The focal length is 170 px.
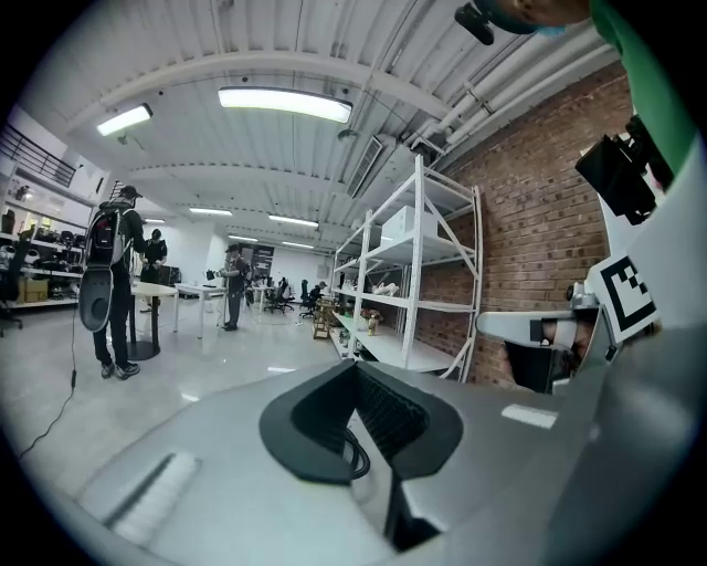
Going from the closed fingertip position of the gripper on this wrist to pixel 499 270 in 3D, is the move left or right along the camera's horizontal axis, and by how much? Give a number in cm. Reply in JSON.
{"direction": "right", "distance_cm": 104.4}

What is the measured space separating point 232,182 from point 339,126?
8.619 feet

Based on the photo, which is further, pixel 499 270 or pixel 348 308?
pixel 348 308

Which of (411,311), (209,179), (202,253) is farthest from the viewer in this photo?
(202,253)

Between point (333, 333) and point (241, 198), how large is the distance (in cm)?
384.3

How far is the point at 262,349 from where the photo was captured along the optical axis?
7.196ft

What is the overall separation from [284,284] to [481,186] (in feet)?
17.501

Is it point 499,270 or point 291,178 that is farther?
point 291,178

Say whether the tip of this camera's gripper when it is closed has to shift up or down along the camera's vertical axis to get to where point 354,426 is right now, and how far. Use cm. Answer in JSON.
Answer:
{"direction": "down", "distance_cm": 107.5}

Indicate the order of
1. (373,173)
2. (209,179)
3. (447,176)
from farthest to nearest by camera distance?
(209,179) → (373,173) → (447,176)

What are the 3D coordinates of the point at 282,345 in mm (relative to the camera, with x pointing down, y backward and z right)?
(1079, -2507, -1139)

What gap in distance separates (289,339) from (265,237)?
365.5 centimetres

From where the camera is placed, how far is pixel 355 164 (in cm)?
225.1

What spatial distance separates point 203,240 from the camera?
167.82 inches

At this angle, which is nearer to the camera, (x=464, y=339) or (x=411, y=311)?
(x=411, y=311)

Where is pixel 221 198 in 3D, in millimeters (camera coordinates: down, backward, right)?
(-2062, -3318, -3291)

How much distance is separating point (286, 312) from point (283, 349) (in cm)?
328.8

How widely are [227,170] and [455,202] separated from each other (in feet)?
11.371

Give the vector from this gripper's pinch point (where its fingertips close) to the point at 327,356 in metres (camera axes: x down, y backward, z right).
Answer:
(1.107, -2.253, -0.373)

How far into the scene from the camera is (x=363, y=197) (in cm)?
260.6

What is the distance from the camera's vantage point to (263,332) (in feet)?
9.813

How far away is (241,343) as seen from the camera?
2.237 meters

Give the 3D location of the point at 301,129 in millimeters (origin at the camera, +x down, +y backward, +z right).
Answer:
(-1884, -1615, -635)

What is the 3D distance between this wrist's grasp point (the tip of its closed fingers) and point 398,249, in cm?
132.6

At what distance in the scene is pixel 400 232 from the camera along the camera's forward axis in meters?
1.183

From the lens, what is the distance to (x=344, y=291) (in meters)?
2.529

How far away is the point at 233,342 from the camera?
2.199 meters
